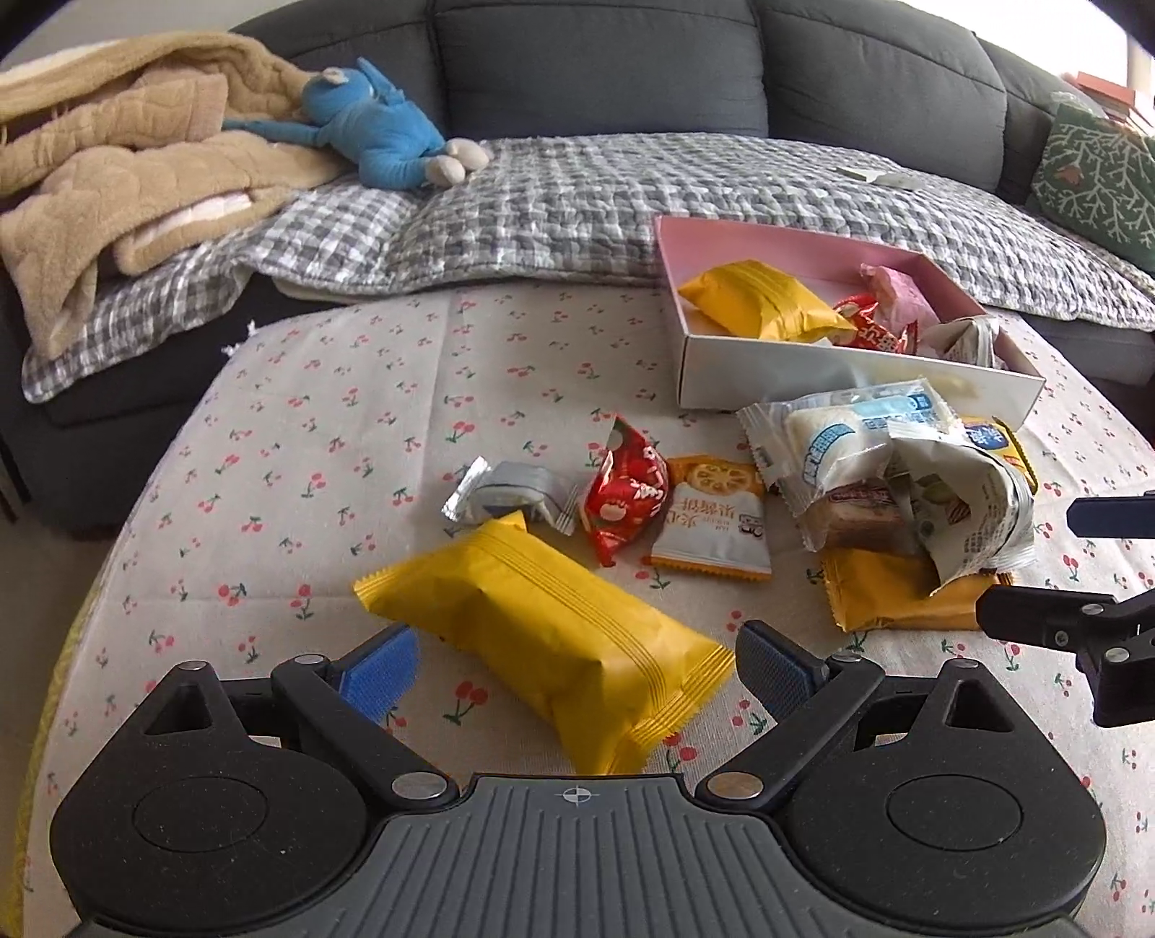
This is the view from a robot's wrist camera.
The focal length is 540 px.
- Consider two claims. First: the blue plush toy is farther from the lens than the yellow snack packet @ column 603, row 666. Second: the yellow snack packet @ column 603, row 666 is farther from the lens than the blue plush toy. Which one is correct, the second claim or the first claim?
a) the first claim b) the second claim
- a
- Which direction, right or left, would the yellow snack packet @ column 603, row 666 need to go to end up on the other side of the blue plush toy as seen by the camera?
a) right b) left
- b
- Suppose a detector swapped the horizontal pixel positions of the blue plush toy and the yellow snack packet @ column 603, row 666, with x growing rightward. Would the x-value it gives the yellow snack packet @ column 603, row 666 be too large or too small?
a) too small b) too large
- a
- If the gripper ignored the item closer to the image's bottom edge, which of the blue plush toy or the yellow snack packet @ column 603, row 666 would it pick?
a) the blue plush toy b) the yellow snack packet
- a
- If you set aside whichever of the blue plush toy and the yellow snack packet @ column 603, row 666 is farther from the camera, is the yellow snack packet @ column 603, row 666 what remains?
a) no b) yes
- b
